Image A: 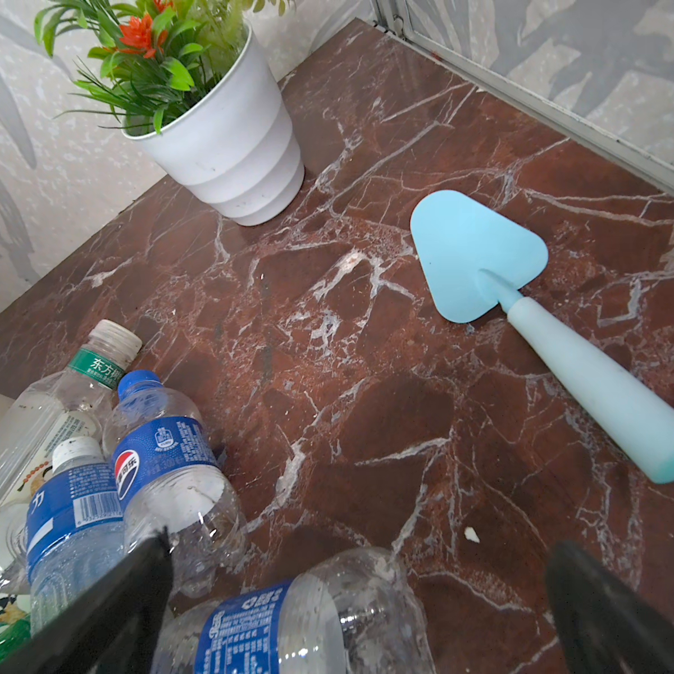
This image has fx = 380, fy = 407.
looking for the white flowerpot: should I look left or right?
left
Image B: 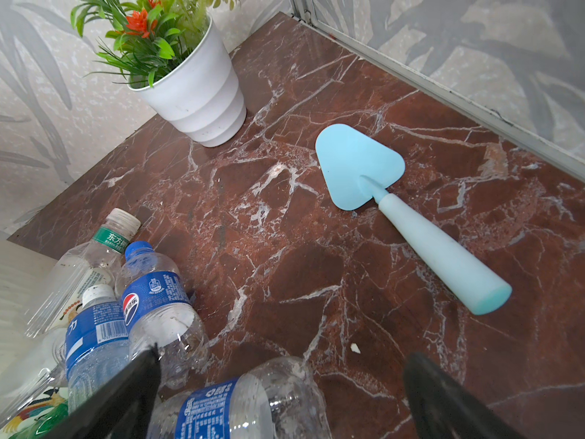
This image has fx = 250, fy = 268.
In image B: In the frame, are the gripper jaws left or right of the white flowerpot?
right
